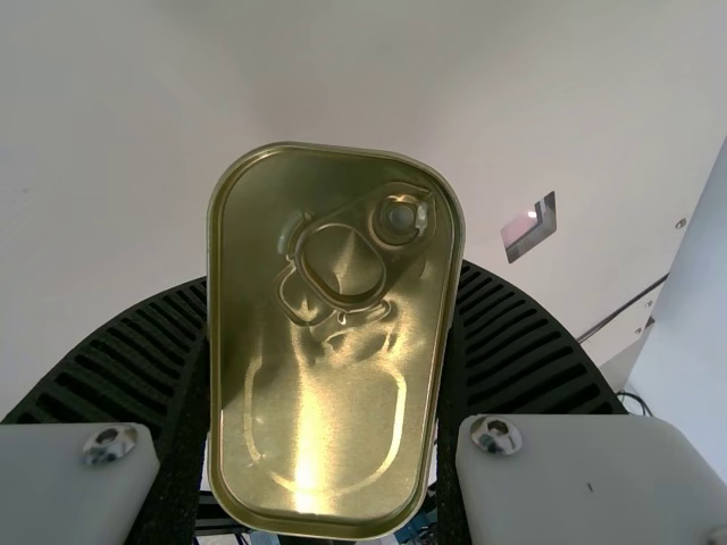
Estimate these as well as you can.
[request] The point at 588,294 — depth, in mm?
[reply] 555 mm.
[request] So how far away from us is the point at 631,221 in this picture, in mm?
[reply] 458 mm.
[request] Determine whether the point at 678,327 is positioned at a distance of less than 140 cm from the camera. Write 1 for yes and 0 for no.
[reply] 1
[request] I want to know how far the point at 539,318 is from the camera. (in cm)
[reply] 9.8 cm.
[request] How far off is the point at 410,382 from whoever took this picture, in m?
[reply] 0.102 m.
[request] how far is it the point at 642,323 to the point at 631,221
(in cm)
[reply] 45.7 cm.
